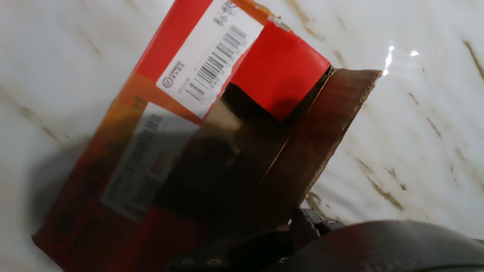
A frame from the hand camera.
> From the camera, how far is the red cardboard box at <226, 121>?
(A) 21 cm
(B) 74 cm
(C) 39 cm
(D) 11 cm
(C) 39 cm
